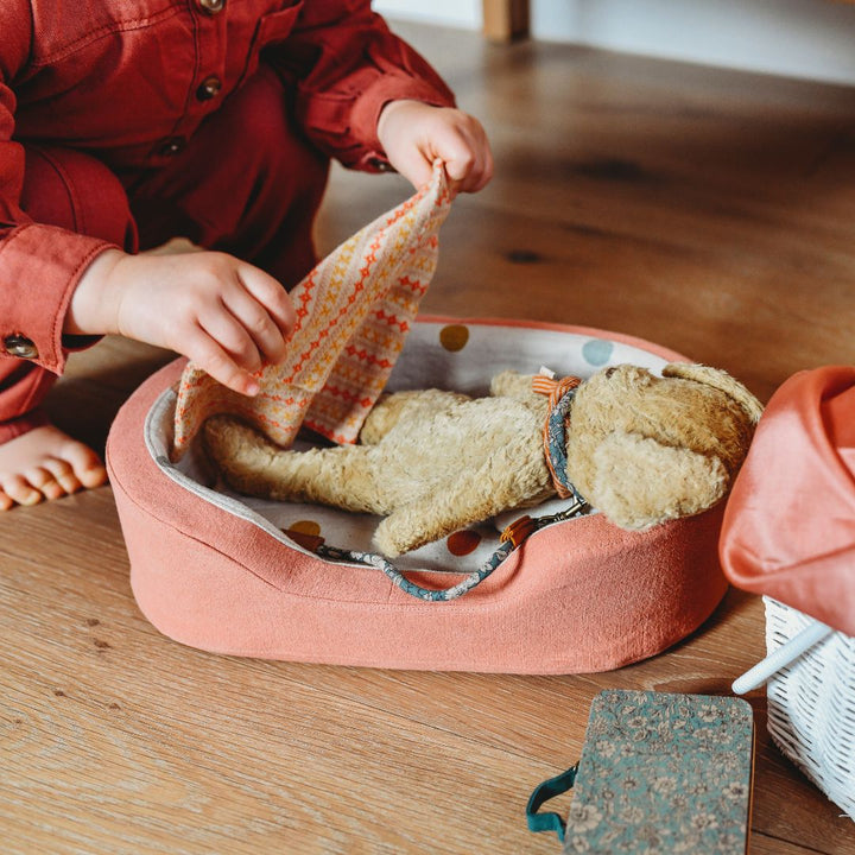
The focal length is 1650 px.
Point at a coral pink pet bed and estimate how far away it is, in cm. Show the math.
Position in the image: (359, 608)
Edge pixels: (126, 532), (715, 561)
Size in the image = sqrt((715 - 126)^2 + (561 - 532)^2) = 590 px
Physical size: about 29.5 cm
Distance from the camera = focal length * physical size / size in the image = 1650 * 29.5 / 590 = 82.5 cm
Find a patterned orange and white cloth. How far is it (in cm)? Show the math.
Position in the image: (335, 333)
Edge pixels: (178, 456), (449, 197)
Size in the image = sqrt((449 - 178)^2 + (456 - 197)^2) = 375 px
Physical size: about 20.4 cm
Distance from the camera = focal length * physical size / size in the image = 1650 * 20.4 / 375 = 89.8 cm
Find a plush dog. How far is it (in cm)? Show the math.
Position in the image: (508, 458)
Edge pixels: (228, 477), (751, 430)
Size in the image = sqrt((751 - 228)^2 + (477 - 430)^2) = 525 px
Physical size: about 26.4 cm
Distance from the camera = focal length * physical size / size in the image = 1650 * 26.4 / 525 = 83.0 cm
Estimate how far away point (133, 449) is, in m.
0.861
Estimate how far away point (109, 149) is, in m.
0.982
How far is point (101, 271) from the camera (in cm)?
82.4
